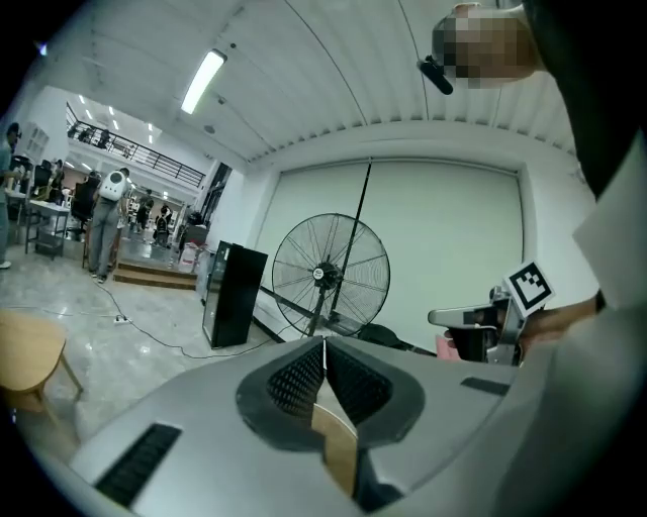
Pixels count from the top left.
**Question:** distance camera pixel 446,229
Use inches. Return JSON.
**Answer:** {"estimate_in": 48.4}

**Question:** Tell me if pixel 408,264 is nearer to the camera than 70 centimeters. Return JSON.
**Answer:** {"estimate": false}

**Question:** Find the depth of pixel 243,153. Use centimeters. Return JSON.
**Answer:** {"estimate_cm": 287.6}

